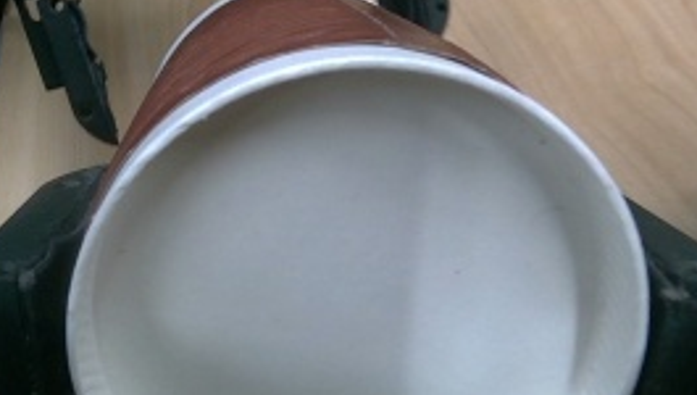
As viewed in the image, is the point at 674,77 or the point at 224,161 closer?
the point at 224,161

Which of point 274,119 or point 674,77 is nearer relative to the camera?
point 274,119

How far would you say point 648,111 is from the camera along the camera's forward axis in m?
0.252

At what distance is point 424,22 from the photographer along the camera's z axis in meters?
0.171

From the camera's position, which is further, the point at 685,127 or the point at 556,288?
the point at 685,127

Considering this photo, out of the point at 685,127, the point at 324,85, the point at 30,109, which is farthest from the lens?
the point at 30,109

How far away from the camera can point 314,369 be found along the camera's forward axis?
0.073 meters

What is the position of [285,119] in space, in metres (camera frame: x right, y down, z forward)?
(-0.007, -0.009, 0.062)

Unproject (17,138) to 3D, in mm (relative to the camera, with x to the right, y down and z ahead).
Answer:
(-171, -30, 274)

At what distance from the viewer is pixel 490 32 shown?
0.284m

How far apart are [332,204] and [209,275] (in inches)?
0.67

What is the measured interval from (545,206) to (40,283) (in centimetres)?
6.0

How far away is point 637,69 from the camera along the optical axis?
264 millimetres

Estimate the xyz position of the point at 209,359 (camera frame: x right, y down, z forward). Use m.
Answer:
(-0.018, 0.020, 0.071)

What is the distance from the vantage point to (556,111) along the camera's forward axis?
0.839ft

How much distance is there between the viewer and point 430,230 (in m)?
0.069

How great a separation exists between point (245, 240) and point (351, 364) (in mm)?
21

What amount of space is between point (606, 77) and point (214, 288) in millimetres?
241

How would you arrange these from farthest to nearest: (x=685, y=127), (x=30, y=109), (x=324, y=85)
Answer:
(x=30, y=109), (x=685, y=127), (x=324, y=85)

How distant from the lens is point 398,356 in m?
0.074

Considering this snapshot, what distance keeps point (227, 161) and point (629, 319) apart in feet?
0.166

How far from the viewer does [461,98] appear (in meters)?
0.063
